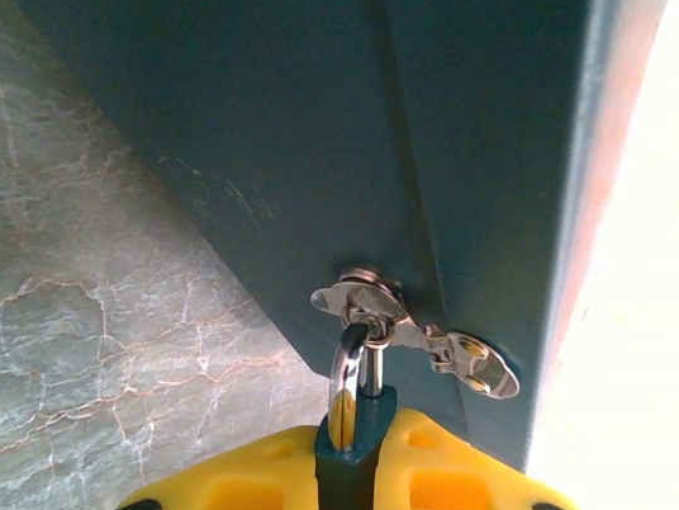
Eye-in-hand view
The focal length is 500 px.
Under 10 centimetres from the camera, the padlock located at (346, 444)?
yes
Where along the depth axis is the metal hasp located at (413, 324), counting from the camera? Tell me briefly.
Roughly 7.7 centimetres.
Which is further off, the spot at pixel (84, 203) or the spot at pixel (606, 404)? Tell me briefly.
Farther: the spot at pixel (606, 404)
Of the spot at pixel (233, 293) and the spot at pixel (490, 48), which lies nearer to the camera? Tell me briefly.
The spot at pixel (490, 48) is nearer the lens.
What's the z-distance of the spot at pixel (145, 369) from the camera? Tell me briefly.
Roughly 13.4 centimetres from the viewpoint.
